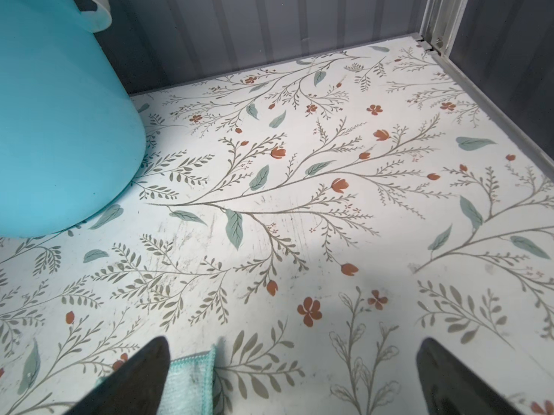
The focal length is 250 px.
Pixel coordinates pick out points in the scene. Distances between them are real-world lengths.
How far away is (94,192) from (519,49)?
1.540 feet

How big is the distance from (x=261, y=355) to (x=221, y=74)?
353 millimetres

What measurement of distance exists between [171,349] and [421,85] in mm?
344

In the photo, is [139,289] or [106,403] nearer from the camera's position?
[106,403]

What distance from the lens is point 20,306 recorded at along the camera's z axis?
213 mm

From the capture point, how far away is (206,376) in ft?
0.49

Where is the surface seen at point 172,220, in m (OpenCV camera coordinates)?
(-0.093, 0.011, 0.234)

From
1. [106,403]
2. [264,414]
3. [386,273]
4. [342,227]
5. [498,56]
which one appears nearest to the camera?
[106,403]

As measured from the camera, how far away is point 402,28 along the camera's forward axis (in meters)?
0.38

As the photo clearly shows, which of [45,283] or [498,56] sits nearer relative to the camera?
[45,283]

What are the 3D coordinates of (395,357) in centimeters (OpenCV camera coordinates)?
(7.1, 8.4, 14.5)

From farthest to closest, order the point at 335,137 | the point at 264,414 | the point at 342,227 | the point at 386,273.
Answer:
the point at 335,137, the point at 342,227, the point at 386,273, the point at 264,414

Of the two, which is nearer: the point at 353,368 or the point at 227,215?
the point at 353,368

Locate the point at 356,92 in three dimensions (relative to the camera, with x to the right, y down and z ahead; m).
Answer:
(0.096, -0.129, 0.296)

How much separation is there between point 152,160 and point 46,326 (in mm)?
160

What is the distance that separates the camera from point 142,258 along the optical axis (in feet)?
0.71

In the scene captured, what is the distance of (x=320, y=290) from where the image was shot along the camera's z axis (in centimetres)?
17.5

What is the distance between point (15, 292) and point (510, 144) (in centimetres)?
44.1

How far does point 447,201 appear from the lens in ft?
0.64

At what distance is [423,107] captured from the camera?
0.858ft

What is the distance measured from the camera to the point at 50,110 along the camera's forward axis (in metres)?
0.18

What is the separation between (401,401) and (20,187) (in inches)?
11.57

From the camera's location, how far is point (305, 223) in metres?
0.21
